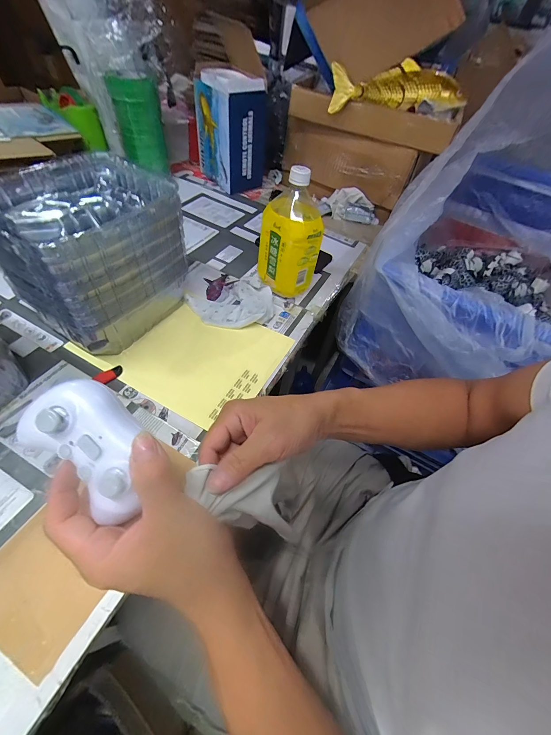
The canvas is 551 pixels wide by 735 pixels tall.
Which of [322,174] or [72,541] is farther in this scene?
[322,174]

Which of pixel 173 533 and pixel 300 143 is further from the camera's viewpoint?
pixel 300 143

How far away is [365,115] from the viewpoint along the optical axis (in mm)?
645

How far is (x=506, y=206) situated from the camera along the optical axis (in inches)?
38.01

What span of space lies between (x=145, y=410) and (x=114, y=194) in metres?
0.30

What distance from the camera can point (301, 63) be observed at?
824mm

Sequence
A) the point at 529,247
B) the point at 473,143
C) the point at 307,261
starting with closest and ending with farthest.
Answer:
the point at 307,261
the point at 473,143
the point at 529,247

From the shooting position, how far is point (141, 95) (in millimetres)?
653

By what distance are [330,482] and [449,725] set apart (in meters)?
0.36

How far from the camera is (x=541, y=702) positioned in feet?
0.43

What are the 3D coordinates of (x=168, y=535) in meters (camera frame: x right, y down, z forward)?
(-0.071, 0.112, 0.199)

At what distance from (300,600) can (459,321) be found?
0.47 meters

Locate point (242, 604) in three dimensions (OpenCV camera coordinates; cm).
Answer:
(-2.4, 17.0, 21.3)

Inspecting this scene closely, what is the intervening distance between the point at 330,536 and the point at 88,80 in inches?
44.35

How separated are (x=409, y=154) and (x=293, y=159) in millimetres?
308

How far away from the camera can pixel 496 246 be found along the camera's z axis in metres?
1.06

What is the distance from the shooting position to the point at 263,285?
566 mm

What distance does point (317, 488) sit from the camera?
0.51 meters

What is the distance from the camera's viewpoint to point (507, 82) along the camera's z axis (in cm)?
59.4

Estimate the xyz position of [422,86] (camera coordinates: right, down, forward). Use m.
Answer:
(0.310, -0.593, 0.627)

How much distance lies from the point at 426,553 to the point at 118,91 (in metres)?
0.96

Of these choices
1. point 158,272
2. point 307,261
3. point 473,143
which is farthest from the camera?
point 473,143

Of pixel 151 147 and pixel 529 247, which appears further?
pixel 529 247
